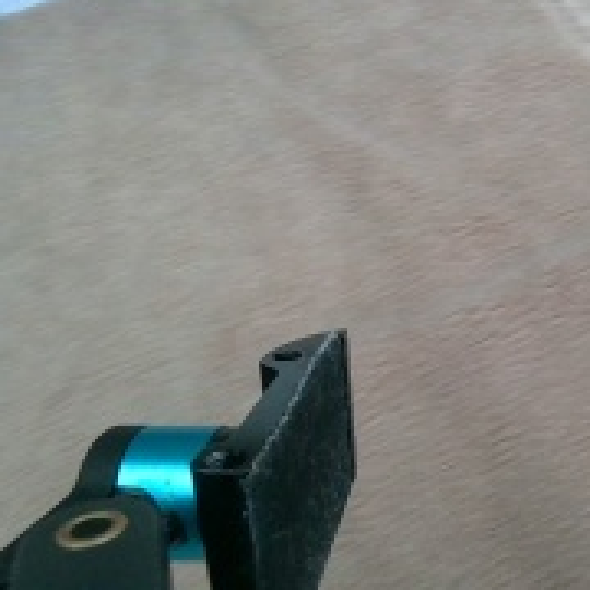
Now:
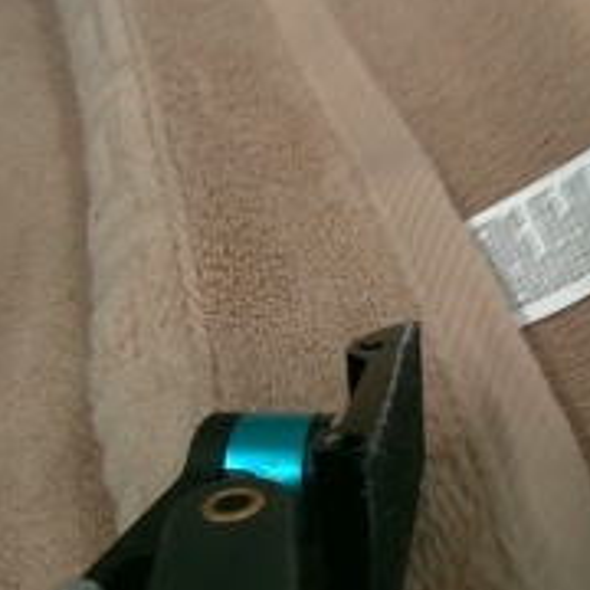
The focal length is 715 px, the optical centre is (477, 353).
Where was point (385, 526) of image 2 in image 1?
on the gripper
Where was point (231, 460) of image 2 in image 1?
on the gripper
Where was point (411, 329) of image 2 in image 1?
on the gripper
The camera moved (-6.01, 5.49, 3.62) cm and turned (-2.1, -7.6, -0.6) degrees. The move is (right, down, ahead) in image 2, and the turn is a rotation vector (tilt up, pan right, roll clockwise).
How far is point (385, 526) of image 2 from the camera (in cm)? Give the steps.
Match in image 1: it moves with the camera, so can't triangulate
Estimated depth ≈ 8.0 cm
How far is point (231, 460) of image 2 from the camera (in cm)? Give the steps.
Match in image 1: it moves with the camera, so can't triangulate
Estimated depth ≈ 7.8 cm
